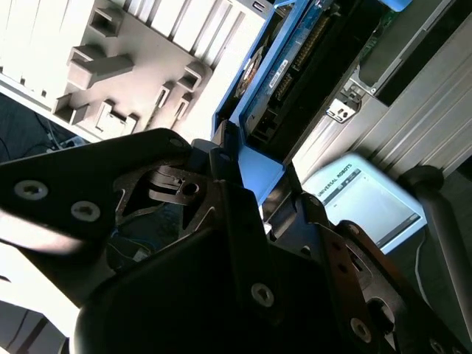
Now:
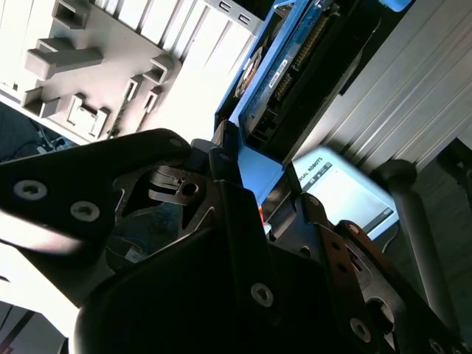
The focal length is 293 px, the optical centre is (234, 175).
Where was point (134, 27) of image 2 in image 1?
[166, 35]
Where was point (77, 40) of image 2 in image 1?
[109, 47]
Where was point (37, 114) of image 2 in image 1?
[68, 121]
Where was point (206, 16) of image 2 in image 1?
[241, 23]
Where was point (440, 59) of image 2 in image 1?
out of view
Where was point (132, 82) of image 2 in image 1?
[164, 90]
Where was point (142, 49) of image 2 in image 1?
[174, 57]
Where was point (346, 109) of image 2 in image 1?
[375, 116]
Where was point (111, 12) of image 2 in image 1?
[144, 19]
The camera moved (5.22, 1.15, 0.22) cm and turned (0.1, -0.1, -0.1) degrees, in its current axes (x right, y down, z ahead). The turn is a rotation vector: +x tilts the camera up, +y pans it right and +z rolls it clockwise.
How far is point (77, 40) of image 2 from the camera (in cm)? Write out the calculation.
Same point in image 1: (109, 47)
Lens distortion: small
Corrected for the turn = (109, 47) rotated by (-0.1, 0.1, 0.1) degrees = (110, 47)
Parallax in x = 110 − 77 = 33 px
Pixels from centre = 110 − 234 = -124 px
Depth = (focal length × move right − pixels from centre × move ahead) / parallax = (293 × 5.22 − (-124) × 0.22) / 33 = (1529.46 − (-27.28)) / 33 = 1556.74 / 33 = 47.2 cm
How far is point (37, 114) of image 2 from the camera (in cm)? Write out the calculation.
Same point in image 1: (68, 121)
Lens distortion: small
Corrected for the turn = (68, 121) rotated by (-0.1, 0.1, 0.1) degrees = (69, 121)
Parallax in x = 69 − 37 = 32 px
Pixels from centre = 69 − 234 = -165 px
Depth = (focal length × move right − pixels from centre × move ahead) / parallax = (293 × 5.22 − (-165) × 0.22) / 32 = (1529.46 − (-36.3)) / 32 = 1565.76 / 32 = 48.9 cm
